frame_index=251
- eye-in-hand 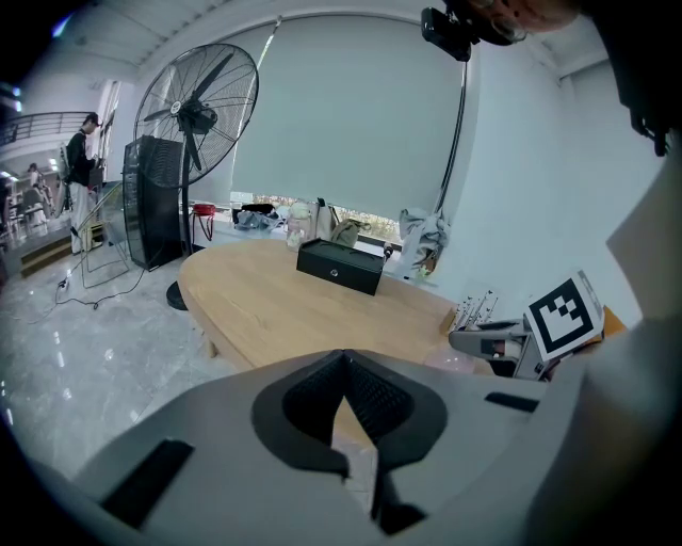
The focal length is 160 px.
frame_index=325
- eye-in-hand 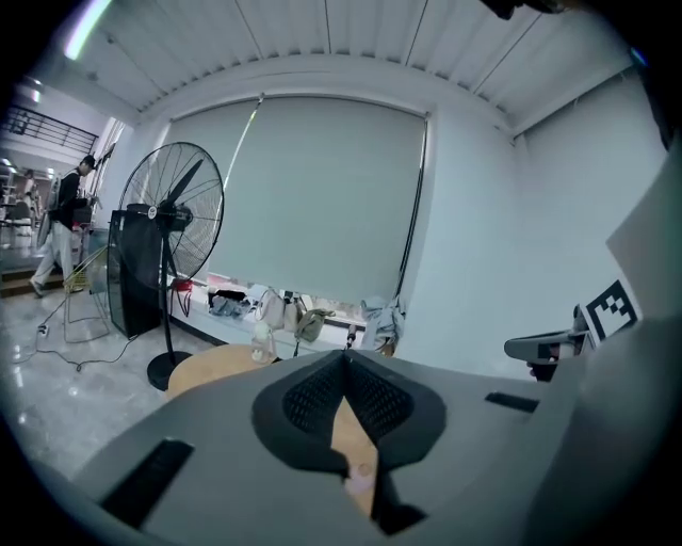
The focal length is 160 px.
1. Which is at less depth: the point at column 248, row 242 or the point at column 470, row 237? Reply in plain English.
The point at column 470, row 237, by the look of it.
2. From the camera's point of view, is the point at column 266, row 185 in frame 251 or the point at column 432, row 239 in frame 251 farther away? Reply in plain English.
That's the point at column 266, row 185 in frame 251.
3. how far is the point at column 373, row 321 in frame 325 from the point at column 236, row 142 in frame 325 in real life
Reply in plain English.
Just about 201.9cm.
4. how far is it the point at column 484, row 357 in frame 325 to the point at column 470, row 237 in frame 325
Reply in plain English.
roughly 113.9cm
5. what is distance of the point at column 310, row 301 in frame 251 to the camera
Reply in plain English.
Maybe 35.4cm.
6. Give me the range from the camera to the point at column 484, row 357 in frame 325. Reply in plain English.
About 112.4cm.
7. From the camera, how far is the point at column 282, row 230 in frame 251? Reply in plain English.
Looks like 111.4cm.
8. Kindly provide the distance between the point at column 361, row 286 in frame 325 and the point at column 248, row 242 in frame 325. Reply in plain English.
~102.3cm
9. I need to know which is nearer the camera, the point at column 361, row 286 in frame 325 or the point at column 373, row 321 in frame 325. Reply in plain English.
The nearer one is the point at column 373, row 321 in frame 325.
